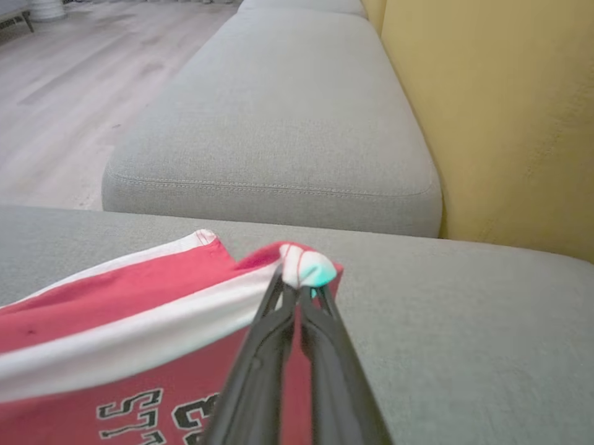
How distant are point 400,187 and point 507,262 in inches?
7.09

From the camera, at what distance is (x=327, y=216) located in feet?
1.51

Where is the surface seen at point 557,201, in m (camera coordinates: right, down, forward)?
(0.322, -0.027, 0.375)

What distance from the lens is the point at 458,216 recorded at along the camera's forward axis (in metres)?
0.48

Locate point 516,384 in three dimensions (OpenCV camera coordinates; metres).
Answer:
(0.166, 0.122, 0.218)

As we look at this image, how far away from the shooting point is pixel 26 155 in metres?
1.09

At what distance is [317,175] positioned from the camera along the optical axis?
46.2 cm

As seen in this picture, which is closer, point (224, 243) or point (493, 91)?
point (224, 243)

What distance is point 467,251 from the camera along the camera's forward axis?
0.34 m

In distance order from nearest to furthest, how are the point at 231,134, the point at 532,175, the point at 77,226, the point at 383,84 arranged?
the point at 77,226
the point at 532,175
the point at 231,134
the point at 383,84

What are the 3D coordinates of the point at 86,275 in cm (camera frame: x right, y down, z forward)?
(-18.6, 4.7, 26.2)

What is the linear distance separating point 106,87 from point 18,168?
0.68 meters

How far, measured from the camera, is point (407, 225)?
0.47 metres

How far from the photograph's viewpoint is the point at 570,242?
1.340 feet

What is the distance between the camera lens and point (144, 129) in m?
0.53

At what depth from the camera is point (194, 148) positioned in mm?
485

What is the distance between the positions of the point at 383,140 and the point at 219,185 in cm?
28.0

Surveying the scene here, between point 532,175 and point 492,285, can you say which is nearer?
point 492,285

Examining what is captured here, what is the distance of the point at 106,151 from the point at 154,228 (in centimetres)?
98.3

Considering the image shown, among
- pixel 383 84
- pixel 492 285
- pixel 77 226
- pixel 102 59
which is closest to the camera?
pixel 492 285

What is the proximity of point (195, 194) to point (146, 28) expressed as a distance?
2.52m

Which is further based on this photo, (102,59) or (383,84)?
(102,59)

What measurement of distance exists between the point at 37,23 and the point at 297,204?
3248mm
